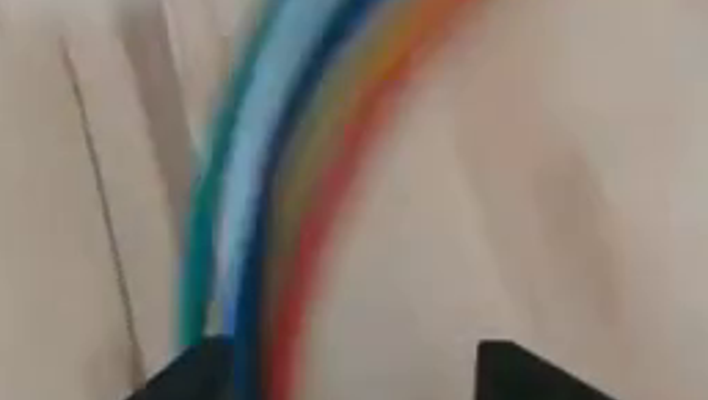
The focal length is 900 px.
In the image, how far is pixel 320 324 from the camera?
15.0 cm

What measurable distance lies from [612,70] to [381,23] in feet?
0.137

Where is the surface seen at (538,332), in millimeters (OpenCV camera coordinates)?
(30, 22, 147)

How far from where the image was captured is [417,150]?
159mm

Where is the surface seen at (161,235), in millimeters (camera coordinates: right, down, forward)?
(-35, 6, 157)

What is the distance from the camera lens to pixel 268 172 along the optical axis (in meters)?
0.160

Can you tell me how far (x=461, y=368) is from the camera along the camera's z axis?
14.6cm

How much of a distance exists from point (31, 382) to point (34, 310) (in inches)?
0.50

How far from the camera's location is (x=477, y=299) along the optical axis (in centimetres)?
14.9

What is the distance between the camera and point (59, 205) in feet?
0.528

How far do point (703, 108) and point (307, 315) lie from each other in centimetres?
7.6

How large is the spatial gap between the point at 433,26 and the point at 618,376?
6.9 centimetres

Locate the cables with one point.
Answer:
[307, 197]

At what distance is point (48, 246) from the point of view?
15.8cm

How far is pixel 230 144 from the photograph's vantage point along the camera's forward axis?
162 mm
